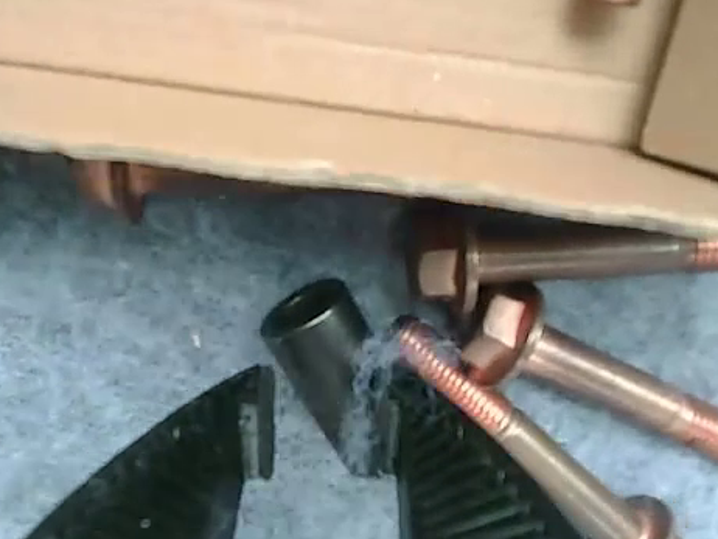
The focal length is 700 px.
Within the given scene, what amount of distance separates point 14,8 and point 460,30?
7.2cm

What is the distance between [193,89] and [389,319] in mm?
55

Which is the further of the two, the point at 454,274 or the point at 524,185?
the point at 454,274

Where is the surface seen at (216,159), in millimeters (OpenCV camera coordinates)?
(-15, -12, 74)

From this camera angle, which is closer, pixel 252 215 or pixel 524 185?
pixel 524 185

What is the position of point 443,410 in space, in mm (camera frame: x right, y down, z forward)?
(14, 23, 115)

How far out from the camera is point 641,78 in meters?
0.12

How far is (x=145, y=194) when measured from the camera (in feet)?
0.41

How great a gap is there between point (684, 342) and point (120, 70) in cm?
11.5

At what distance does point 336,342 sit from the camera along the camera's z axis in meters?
0.11

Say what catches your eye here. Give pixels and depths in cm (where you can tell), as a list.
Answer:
- bolt [515, 448]
- black sleeve [316, 333]: 11.2 cm
- cardboard box [202, 129]: 8.7 cm

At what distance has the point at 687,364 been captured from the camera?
0.14 metres

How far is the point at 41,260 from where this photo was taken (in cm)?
12.9

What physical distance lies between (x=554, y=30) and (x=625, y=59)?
1.3 centimetres

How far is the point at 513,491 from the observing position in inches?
3.78

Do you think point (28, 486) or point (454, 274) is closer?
point (454, 274)

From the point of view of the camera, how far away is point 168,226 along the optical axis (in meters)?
0.13

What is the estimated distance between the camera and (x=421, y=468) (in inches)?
4.01
